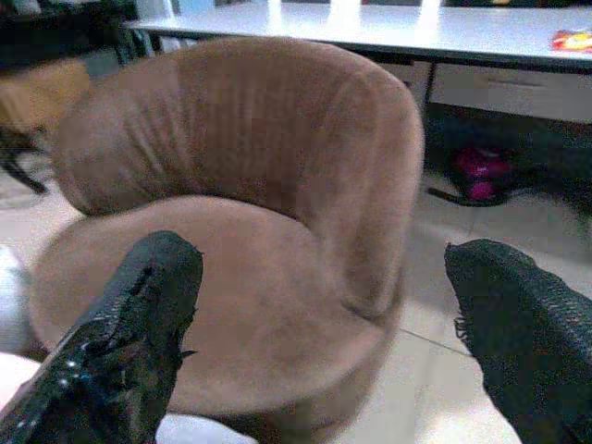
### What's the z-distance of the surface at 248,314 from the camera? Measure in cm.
62.6

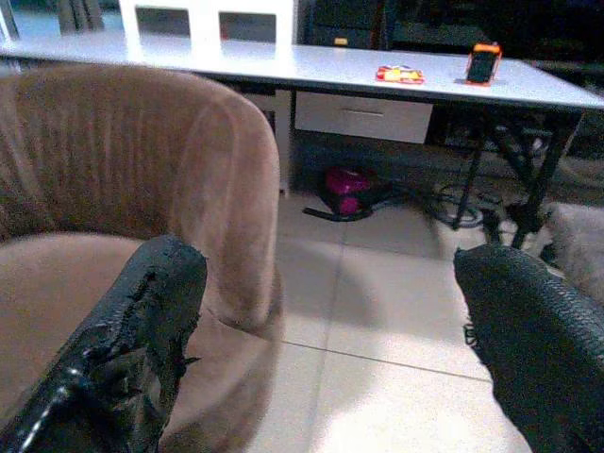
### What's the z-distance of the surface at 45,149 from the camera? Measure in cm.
82.7

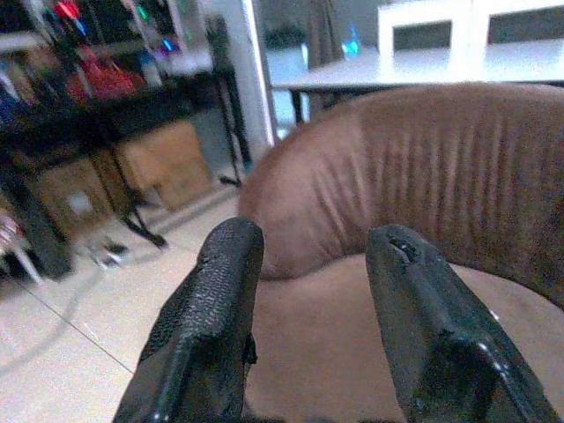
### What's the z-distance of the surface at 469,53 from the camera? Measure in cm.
124.1

